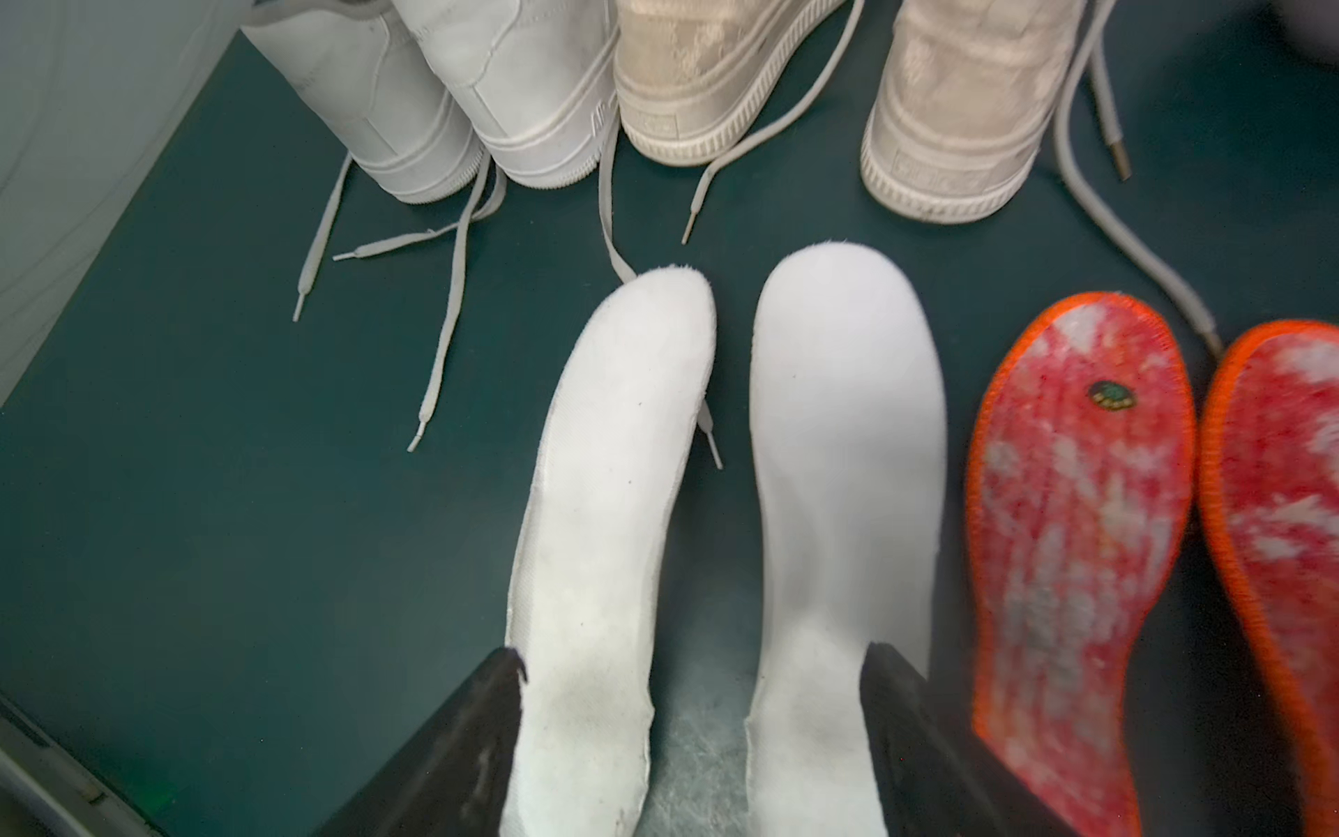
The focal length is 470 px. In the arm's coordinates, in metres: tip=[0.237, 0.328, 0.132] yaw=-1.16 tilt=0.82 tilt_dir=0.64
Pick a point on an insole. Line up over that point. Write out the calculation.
Insole: at (844, 379)
Where the gripper would land: (757, 627)
Error right in the image: about 0.044 m
Error up in the image: about 0.098 m
Image right, in the arm's axes = (cos(yaw), sin(yaw)) = (cos(-1.16), sin(-1.16)) = (0.399, -0.917)
Image up, in the arm's axes = (-sin(yaw), cos(yaw)) = (0.917, 0.399)
Move = error right * image right + error up * image up = 0.044 * (0.399, -0.917) + 0.098 * (0.917, 0.399) = (0.107, -0.001) m
Target = tip + move = (0.237, 0.328) + (0.107, -0.001) = (0.344, 0.327) m
Distance to move = sqrt(0.107^2 + (-0.001)^2) = 0.107 m
Lined up already (within 0.02 m)? 0.107 >= 0.02, so no
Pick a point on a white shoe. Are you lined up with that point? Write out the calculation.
White shoe: at (978, 59)
Where the gripper would land: (757, 627)
Error right in the image: about 0.102 m
Error up in the image: about 0.203 m
Image right, in the arm's axes = (cos(yaw), sin(yaw)) = (cos(-1.16), sin(-1.16)) = (0.399, -0.917)
Image up, in the arm's axes = (-sin(yaw), cos(yaw)) = (0.917, 0.399)
Move = error right * image right + error up * image up = 0.102 * (0.399, -0.917) + 0.203 * (0.917, 0.399) = (0.227, -0.013) m
Target = tip + move = (0.237, 0.328) + (0.227, -0.013) = (0.464, 0.315) m
Distance to move = sqrt(0.227^2 + (-0.013)^2) = 0.227 m
Lined up (within 0.02 m)? 0.227 >= 0.02, so no
